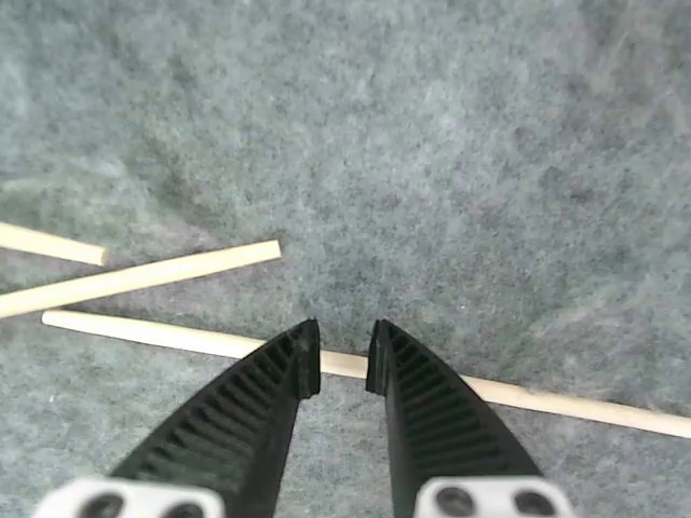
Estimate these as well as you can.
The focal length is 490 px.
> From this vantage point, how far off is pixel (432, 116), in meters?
0.122 m
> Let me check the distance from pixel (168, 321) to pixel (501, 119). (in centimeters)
10.2 cm
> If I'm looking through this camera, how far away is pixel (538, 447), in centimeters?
14.7 cm
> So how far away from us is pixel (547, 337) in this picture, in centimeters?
13.9 cm
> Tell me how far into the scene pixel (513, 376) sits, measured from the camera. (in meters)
0.141 m
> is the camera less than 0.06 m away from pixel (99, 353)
No
